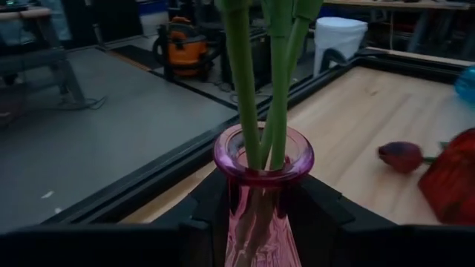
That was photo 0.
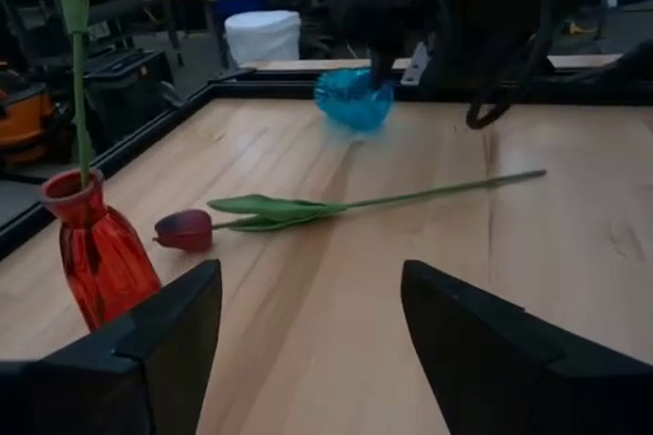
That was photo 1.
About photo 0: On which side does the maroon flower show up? right
